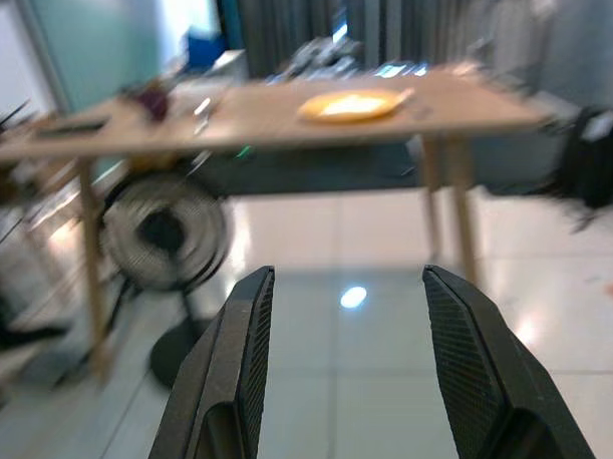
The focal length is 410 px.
**Measure the spot at (330, 92) to the spot at (221, 360), straight line. In centimeters, please. No need to be exact. Leave out the unit.**
107

**Between the spot at (531, 374) and the spot at (478, 113), how far is it? In centimeters, please. No need to be exact. Leave out the unit.**
88

**Give the depth of the spot at (531, 374) relative to the camera. In centimeters, please. No need to be exact. Leave out the unit.**
7

**Depth reading at the spot at (151, 111)? In centimeters, please. No need to be exact. Leave out the unit.**
98

**Can you estimate how far the spot at (176, 275) is from the spot at (151, 111)? In centimeters, please. No need to be exact. Leave out the unit.**
42

**The spot at (176, 275) or the spot at (221, 360), which one's closer?**
spot at (221, 360)

